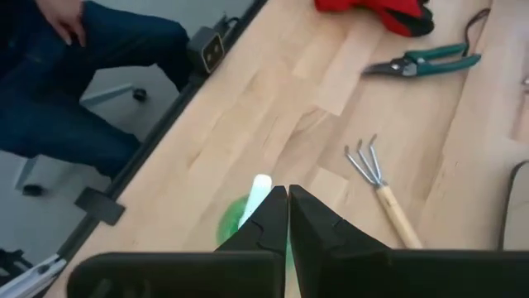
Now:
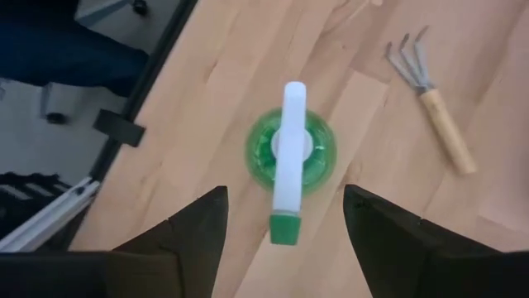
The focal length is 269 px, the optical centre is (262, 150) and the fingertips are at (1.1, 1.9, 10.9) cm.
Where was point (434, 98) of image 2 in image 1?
[387, 194]
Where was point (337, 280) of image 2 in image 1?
out of view
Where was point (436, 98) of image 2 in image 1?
[389, 193]
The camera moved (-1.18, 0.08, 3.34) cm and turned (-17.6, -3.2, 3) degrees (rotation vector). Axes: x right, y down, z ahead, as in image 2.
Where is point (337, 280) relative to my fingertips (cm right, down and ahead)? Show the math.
Match in image 1: out of view, so can't triangulate
Estimated depth ≈ 28.3 cm
Right of the camera ≈ 8.0 cm
Down from the camera ≈ 13.8 cm
Offset = (right, down, depth) - fingertips = (8.0, 13.8, 28.3) - (1.1, 1.9, 10.9) = (6.9, 11.9, 17.4) cm
Would the fingertips close on that exact spot? no
